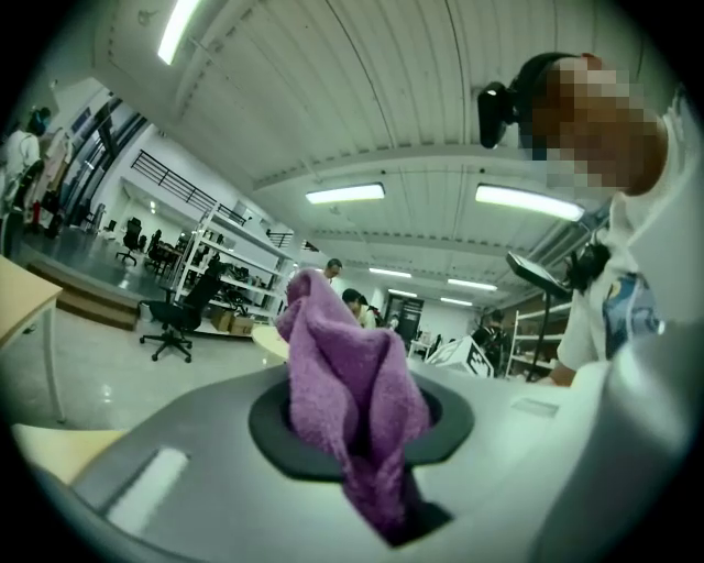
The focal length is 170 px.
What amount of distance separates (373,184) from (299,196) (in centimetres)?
139.1

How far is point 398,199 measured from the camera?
183.7 centimetres

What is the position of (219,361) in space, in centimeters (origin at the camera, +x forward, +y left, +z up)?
(134.7, 137.7, -87.7)

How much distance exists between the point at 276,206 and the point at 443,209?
2607 mm

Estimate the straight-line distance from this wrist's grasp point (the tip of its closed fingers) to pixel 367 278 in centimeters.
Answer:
389.9

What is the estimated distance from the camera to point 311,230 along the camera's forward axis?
3415 millimetres

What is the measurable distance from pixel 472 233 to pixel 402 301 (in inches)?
105.43

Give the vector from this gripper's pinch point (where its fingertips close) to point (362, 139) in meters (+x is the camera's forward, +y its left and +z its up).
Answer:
(1.090, -0.083, 1.257)

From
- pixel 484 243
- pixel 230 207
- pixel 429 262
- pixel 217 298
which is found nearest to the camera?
pixel 217 298

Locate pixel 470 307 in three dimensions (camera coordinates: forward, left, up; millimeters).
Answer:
(3625, -2963, -760)

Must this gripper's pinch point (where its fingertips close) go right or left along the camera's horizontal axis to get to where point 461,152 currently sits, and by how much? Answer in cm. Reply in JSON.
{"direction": "right", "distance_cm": 81.4}

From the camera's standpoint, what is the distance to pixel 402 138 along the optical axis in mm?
1087

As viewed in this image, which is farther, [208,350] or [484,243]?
[484,243]

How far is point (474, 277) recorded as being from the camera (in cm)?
324.3

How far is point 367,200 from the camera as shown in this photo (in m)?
2.026

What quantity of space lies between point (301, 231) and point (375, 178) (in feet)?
6.863

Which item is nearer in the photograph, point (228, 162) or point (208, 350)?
point (208, 350)

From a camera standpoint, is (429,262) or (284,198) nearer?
(284,198)

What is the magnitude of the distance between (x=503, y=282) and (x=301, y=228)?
4515 millimetres

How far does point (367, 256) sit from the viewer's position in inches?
150.36

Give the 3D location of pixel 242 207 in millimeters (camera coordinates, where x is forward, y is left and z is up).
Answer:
(6056, 4678, 2995)

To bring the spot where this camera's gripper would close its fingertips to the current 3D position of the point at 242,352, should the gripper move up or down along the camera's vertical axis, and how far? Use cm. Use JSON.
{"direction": "down", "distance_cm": 90.2}

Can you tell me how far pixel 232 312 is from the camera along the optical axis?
186.0cm

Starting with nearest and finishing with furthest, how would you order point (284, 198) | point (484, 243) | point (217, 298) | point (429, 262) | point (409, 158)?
point (409, 158) < point (217, 298) < point (484, 243) < point (284, 198) < point (429, 262)

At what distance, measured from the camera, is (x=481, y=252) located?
210.3cm

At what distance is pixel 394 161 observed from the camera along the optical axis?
1.217 metres

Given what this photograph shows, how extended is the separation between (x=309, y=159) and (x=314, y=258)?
2890mm
